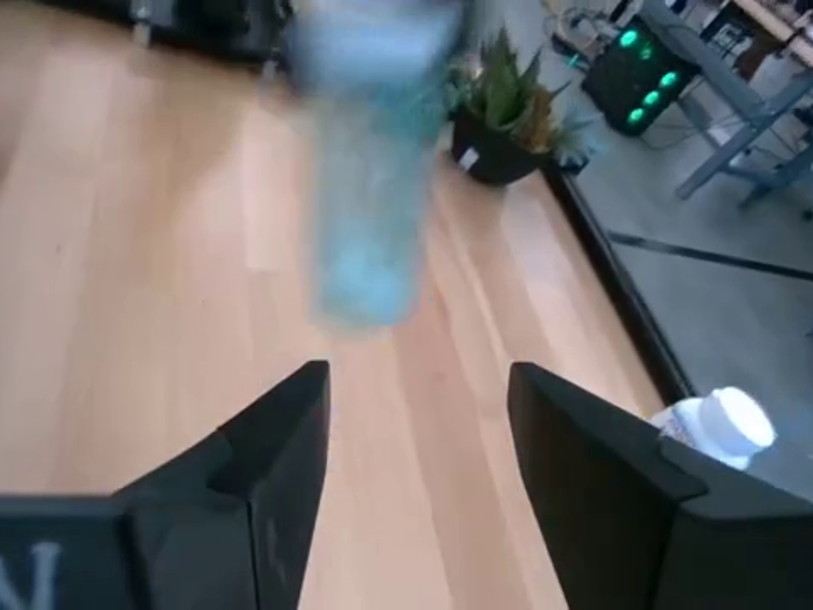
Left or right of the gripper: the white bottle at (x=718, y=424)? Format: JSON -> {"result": "right"}
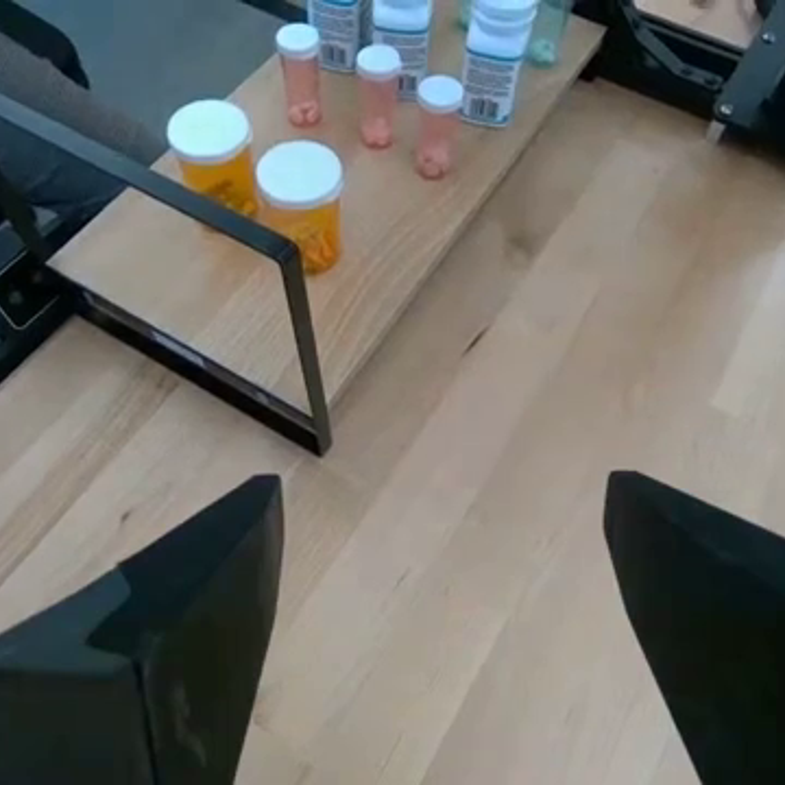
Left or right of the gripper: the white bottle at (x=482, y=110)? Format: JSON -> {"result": "right"}
